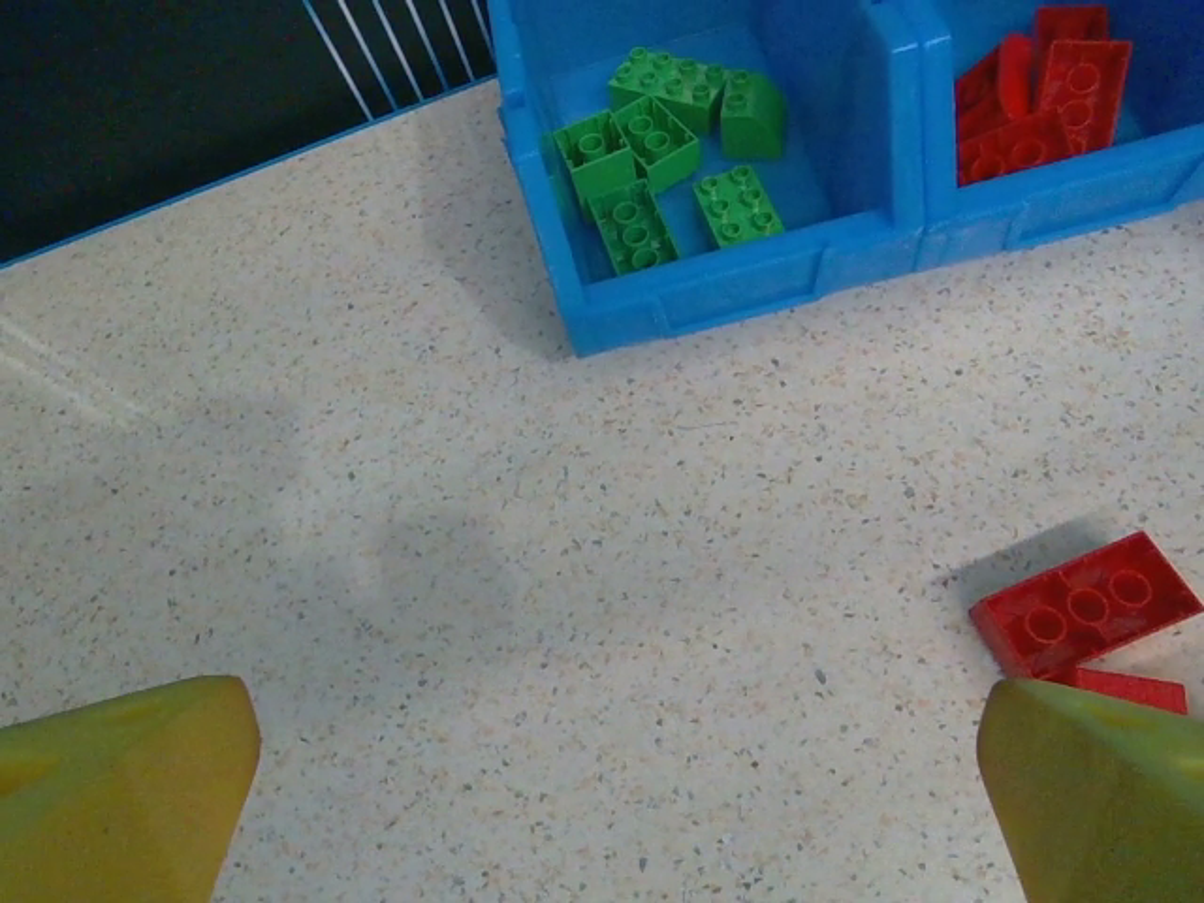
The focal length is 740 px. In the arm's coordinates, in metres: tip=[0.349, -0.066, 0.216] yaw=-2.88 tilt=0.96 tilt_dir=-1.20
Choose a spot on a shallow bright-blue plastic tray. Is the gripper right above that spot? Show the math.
Shallow bright-blue plastic tray: pixel (697, 301)
Spot straight below the gripper: (703, 792)
Gap right in the picture ≈ 0.011 m
Gap up in the picture ≈ 0.189 m
Picture right, in the arm's axes = (cos(yaw), sin(yaw)) = (cos(-2.88), sin(-2.88)) = (-0.966, -0.259)
Picture up, in the arm's axes = (-sin(yaw), cos(yaw)) = (0.259, -0.966)
Move = gap right × picture right + gap up × picture up = 0.011 × (-0.966, -0.259) + 0.189 × (0.259, -0.966) = (0.038, -0.185) m
Goal = tip + move = (0.349, -0.066) + (0.038, -0.185) = (0.387, -0.251) m
Length of the move = √(0.038² + (-0.185)²) = 0.189 m
Lined up (within 0.02 m)? 0.189 ≥ 0.02, so no
